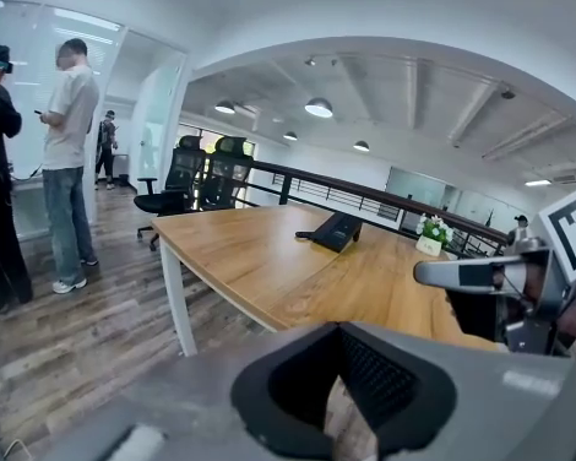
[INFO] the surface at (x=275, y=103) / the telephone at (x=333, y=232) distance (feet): 18.4
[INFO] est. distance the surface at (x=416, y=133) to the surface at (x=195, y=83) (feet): 19.9
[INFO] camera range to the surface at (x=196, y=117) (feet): 13.9
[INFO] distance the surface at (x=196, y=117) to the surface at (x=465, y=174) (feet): 24.0
